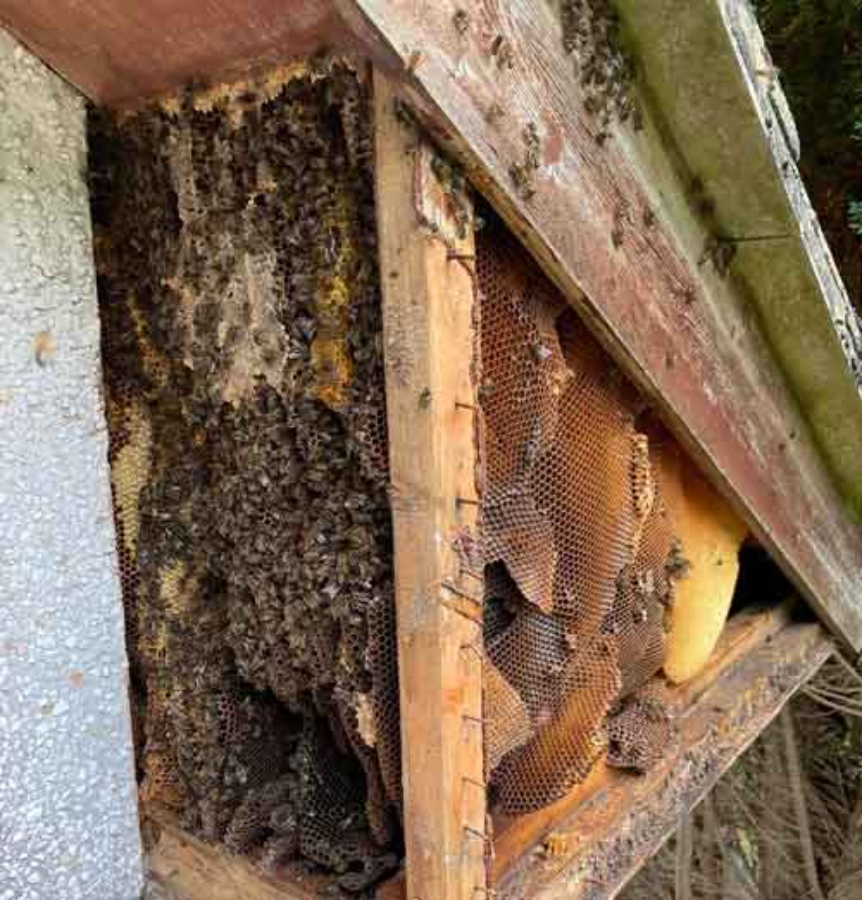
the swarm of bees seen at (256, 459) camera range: 83.7 centimeters
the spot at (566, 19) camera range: 74.9 centimeters
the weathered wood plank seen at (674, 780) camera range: 106.8 centimeters
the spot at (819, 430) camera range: 107.0 centimeters
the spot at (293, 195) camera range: 78.7 centimeters
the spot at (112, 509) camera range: 91.2 centimeters
